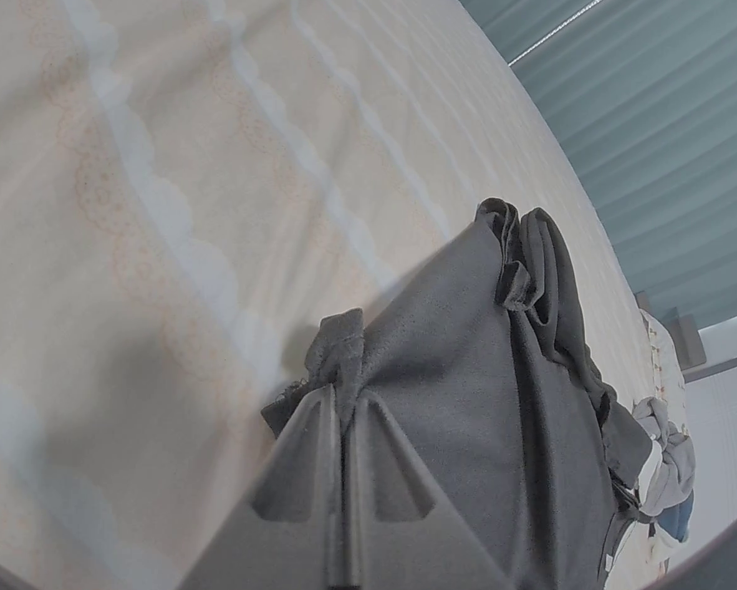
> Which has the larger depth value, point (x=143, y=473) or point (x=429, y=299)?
point (x=429, y=299)
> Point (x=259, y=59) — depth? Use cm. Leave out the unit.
14.0
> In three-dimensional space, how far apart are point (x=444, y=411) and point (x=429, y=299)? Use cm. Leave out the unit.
5.6
